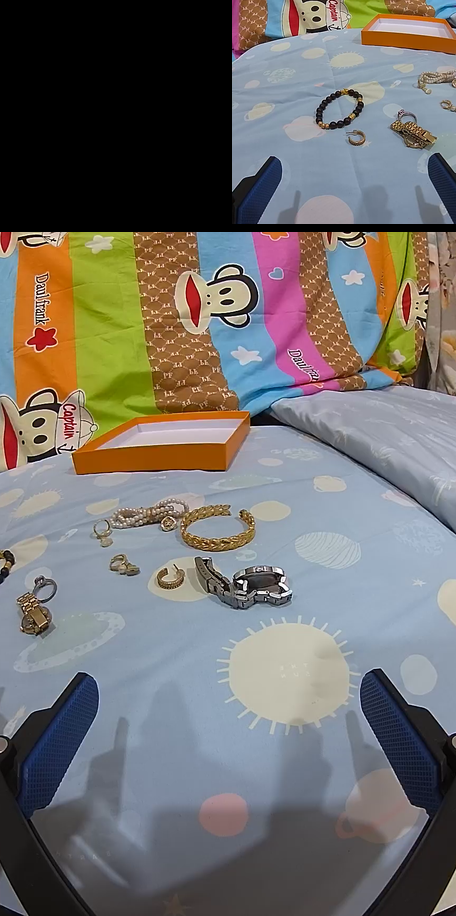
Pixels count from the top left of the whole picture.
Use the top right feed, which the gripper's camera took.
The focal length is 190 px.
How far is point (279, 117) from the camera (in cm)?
22.6
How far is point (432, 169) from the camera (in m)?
0.10
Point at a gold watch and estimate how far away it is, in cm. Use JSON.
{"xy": [413, 135], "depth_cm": 17.9}
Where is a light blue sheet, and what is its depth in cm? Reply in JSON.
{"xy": [323, 210], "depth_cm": 13.4}
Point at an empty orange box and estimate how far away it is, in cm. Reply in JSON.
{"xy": [410, 37], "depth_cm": 35.5}
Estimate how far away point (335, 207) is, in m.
0.14
